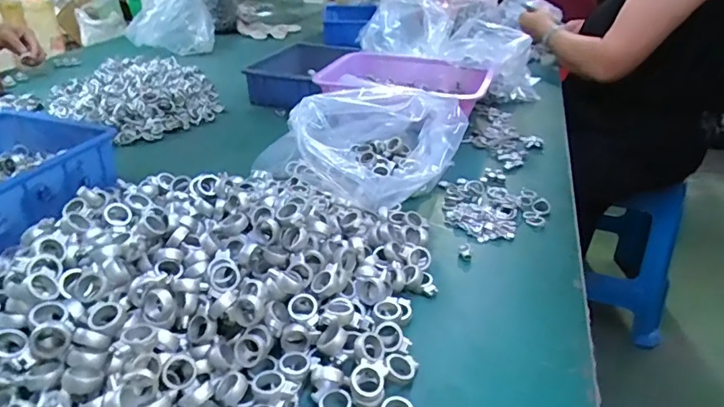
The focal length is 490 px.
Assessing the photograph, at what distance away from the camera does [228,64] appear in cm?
121.9

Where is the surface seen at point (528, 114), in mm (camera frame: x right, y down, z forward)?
(308, -164, 915)

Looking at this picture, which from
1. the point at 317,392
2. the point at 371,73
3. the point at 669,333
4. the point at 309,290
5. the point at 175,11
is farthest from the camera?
the point at 669,333

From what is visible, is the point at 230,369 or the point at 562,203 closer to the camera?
the point at 230,369

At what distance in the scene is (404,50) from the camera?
104.0cm

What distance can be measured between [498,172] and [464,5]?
0.83 metres

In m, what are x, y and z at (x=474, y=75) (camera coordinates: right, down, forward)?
(0.208, -0.235, 0.908)

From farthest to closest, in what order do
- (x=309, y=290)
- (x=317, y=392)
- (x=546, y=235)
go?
1. (x=546, y=235)
2. (x=309, y=290)
3. (x=317, y=392)

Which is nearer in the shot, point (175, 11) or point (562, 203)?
point (562, 203)

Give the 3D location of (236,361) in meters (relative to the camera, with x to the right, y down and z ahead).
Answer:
(-0.104, 0.131, 0.408)

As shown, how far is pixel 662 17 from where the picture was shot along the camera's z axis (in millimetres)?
874

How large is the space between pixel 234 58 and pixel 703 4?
1009 mm

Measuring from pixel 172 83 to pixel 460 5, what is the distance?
827 mm

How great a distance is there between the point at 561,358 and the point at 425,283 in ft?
0.47

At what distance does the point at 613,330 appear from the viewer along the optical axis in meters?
1.34

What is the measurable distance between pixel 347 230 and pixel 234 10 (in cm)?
114.7

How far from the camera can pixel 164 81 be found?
3.016ft

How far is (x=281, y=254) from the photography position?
47.6 centimetres

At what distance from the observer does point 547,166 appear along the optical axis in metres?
0.74

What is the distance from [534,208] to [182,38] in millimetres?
1064

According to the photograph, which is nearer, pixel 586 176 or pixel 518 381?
pixel 518 381

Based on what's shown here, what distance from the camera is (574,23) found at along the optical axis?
107.6 centimetres

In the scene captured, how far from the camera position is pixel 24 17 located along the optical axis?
2.30 meters
